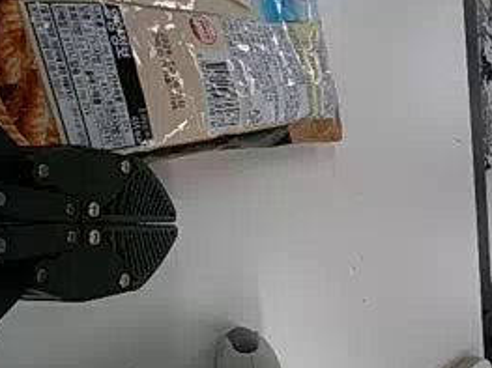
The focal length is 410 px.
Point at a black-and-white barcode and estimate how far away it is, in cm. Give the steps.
Location: (227, 109)
Endpoints: (206, 96), (236, 91)
Apparent span = √((236 - 206)² + (96 - 91)²) = 30 px
Physical span ≈ 1.7 cm
Depth = focal length · physical span / apparent span = 410 · 1.7 / 30 = 23.2 cm
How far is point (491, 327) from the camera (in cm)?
212.9
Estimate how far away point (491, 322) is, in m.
2.138
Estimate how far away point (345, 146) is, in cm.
33.1
